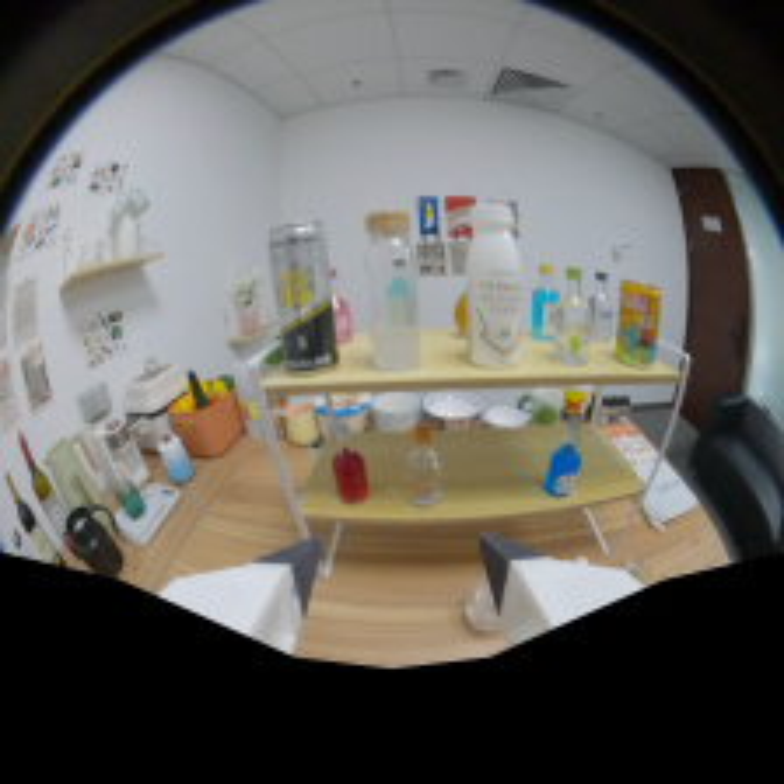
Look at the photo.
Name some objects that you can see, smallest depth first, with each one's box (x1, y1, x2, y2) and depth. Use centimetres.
- yellow drink can: [616, 280, 662, 368]; 23.2 cm
- white plastic bottle: [466, 203, 525, 368]; 23.5 cm
- clear glass bottle: [368, 210, 420, 371]; 23.9 cm
- black and silver can: [270, 220, 340, 374]; 25.0 cm
- clear glass bottle: [553, 266, 592, 364]; 25.2 cm
- blue glass bottle: [542, 416, 581, 497]; 30.8 cm
- clear glass bottle: [406, 424, 441, 508]; 32.3 cm
- clear glass bottle: [592, 273, 616, 343]; 32.4 cm
- clear glass bottle: [532, 266, 560, 340]; 33.2 cm
- red glass bottle: [332, 424, 368, 504]; 33.5 cm
- clear glass bottle: [329, 270, 354, 343]; 37.0 cm
- two-tier wooden shelf: [262, 329, 682, 532]; 38.7 cm
- orange basket: [168, 388, 245, 458]; 69.7 cm
- white bowl: [483, 406, 532, 430]; 77.3 cm
- white bowl: [424, 392, 483, 430]; 79.3 cm

